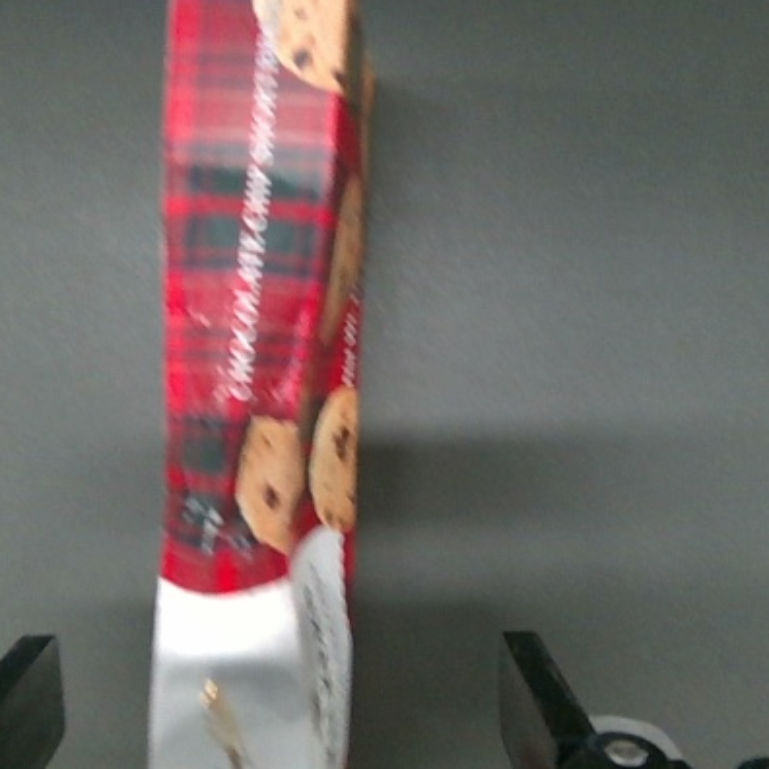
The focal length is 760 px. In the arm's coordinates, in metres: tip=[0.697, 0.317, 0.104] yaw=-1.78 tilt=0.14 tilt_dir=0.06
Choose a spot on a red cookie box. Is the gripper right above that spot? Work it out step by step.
Red cookie box: at (263, 307)
Where the gripper would land: (279, 618)
Gap right in the picture ≈ -0.002 m
Gap up in the picture ≈ 0.071 m
Picture right, in the arm's axes = (cos(yaw), sin(yaw)) = (cos(-1.78), sin(-1.78)) = (-0.208, -0.978)
Picture up, in the arm's axes = (-sin(yaw), cos(yaw)) = (0.978, -0.208)
Move = gap right × picture right + gap up × picture up = -0.002 × (-0.208, -0.978) + 0.071 × (0.978, -0.208) = (0.070, -0.013) m
New position = tip + move = (0.697, 0.317) + (0.070, -0.013) = (0.767, 0.304) m
Length of the move = √(0.070² + (-0.013)²) = 0.071 m
Lined up (within 0.02 m)? 0.071 ≥ 0.02, so no
